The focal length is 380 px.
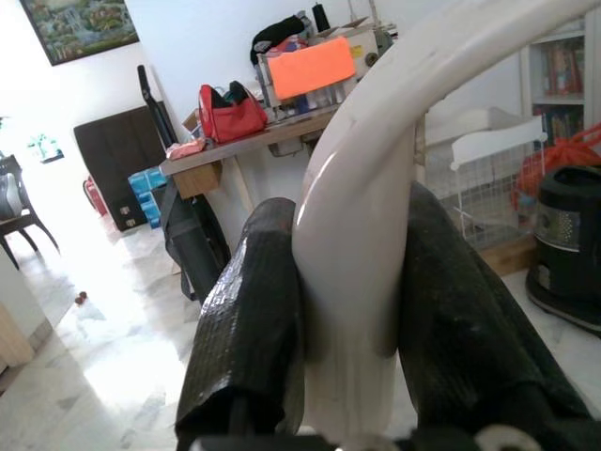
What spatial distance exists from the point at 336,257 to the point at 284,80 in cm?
117.0

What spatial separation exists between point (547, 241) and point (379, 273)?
46.05 inches

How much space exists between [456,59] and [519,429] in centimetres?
7.6

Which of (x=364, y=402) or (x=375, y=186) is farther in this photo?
(x=364, y=402)

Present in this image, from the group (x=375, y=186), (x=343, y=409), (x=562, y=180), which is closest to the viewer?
(x=375, y=186)

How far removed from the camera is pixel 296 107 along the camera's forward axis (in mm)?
1329

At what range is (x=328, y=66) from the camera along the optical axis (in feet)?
3.810

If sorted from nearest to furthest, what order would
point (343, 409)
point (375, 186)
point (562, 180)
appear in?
1. point (375, 186)
2. point (343, 409)
3. point (562, 180)

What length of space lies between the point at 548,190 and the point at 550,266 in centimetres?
20.8

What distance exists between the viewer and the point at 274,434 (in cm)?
8.6

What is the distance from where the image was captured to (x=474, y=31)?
0.073 m

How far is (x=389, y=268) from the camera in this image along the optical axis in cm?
6.4

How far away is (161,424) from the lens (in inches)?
42.82

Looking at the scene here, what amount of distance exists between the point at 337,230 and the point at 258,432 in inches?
1.99

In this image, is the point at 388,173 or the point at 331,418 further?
the point at 331,418

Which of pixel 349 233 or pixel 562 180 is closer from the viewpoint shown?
pixel 349 233

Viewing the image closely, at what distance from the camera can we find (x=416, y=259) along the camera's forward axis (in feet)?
0.208

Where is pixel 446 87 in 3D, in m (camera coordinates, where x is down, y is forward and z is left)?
(-0.027, 0.080, -0.031)

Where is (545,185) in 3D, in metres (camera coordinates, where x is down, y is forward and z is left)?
(-0.087, 1.020, -0.660)

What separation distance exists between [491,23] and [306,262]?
0.056 meters

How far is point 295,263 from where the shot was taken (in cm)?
6.9

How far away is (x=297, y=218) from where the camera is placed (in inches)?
2.62

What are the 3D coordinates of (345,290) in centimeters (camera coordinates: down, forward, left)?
(1.3, 6.7, -0.8)
